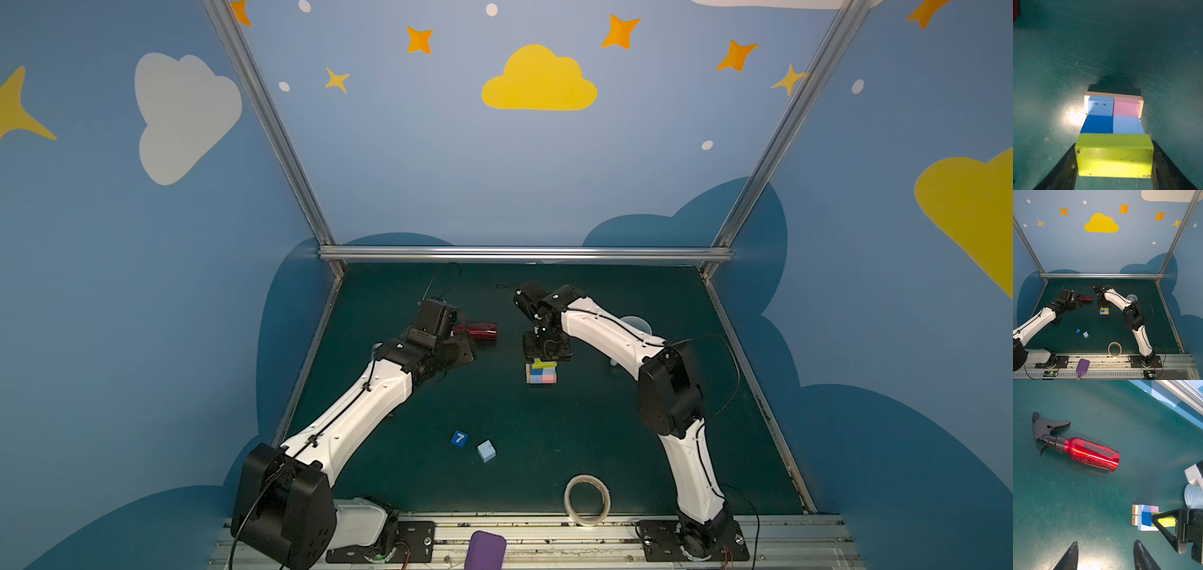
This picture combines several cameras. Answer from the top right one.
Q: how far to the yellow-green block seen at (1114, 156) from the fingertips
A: 1.4 centimetres.
